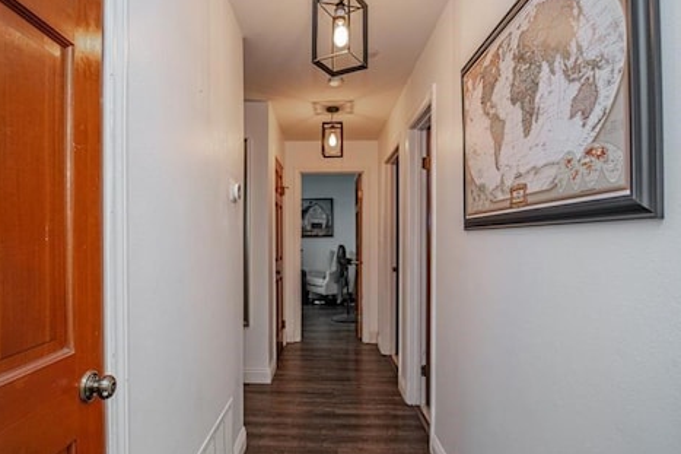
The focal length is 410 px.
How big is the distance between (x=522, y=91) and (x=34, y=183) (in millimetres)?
1299

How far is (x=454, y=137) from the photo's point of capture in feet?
6.75

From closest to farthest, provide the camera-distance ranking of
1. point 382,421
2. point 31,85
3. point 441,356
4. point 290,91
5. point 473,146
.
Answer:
point 31,85 → point 473,146 → point 441,356 → point 382,421 → point 290,91

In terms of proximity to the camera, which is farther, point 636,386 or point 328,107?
point 328,107

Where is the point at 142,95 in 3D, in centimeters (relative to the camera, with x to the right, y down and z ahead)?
(-55, -36, 116)

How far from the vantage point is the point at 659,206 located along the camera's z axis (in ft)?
2.54

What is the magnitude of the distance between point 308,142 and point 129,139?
400cm

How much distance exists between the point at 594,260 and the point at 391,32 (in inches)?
78.9

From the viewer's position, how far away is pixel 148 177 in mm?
1177

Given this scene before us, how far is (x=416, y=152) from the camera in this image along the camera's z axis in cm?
319

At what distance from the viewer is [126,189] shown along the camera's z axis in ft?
3.43

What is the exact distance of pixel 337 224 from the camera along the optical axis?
27.4 feet

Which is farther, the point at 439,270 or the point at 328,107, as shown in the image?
the point at 328,107

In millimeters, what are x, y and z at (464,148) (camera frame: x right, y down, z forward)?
(548, -341, 1836)

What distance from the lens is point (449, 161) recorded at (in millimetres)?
2131

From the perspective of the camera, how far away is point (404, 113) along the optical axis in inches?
133

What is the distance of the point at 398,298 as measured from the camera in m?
3.88

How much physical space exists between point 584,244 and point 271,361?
3.20 meters

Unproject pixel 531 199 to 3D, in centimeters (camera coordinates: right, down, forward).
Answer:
(57, -8, 123)

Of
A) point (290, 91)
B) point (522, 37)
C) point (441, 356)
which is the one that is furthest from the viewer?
point (290, 91)

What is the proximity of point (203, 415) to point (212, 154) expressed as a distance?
111 centimetres

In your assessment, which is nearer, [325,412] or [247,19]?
[247,19]

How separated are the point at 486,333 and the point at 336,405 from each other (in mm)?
1811
